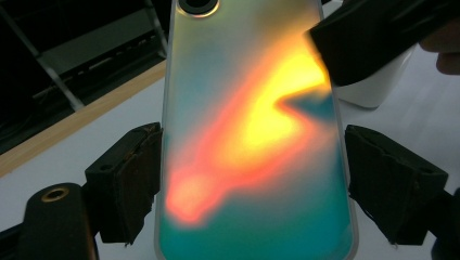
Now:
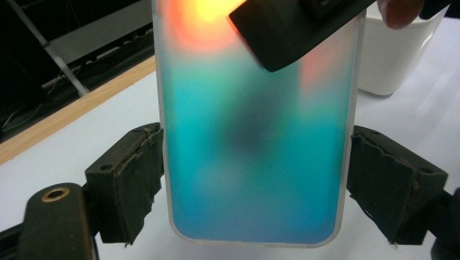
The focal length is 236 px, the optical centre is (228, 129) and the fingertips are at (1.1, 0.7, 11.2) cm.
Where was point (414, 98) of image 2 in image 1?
[399, 109]
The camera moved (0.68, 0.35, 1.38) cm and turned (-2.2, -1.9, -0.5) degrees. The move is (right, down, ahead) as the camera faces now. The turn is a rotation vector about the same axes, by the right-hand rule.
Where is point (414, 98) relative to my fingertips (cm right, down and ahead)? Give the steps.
Match in image 1: (399, 109)
Lens distortion: small
Corrected for the turn = (399, 109) rotated by (2.2, 1.9, 0.5) degrees = (412, 101)
Parallax in y = 101 - 98 = 3 px, too small to triangulate
Estimated depth ≈ 27.3 cm
Right of the camera ≈ 21.8 cm
Down from the camera ≈ -3.7 cm
From the fingertips = (right, down, depth) - fingertips = (21.8, -3.7, 27.3) - (1.1, 0.7, 11.2) = (20.7, -4.4, 16.1) cm
Between the fingers? no
